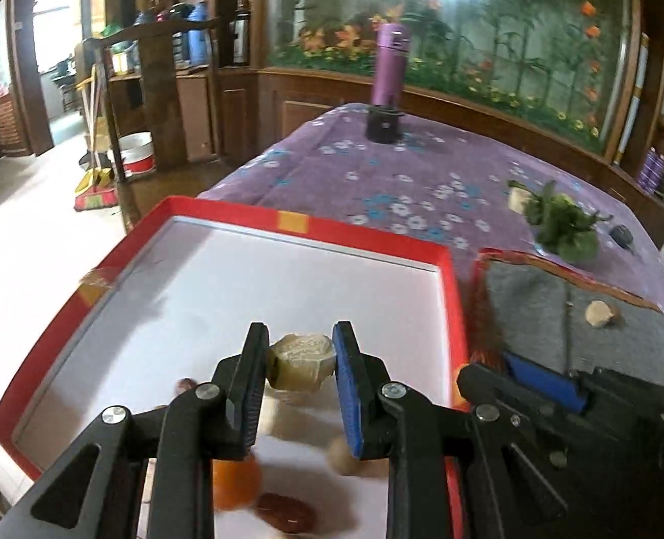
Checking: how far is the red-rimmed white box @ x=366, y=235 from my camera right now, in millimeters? 260mm
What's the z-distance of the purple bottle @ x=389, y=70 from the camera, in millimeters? 506mm
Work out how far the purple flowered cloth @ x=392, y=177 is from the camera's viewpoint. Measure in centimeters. 43cm
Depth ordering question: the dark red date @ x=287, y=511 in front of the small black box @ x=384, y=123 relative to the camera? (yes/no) Yes
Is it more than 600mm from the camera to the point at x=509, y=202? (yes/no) No
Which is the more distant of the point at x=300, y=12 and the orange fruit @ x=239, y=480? The point at x=300, y=12
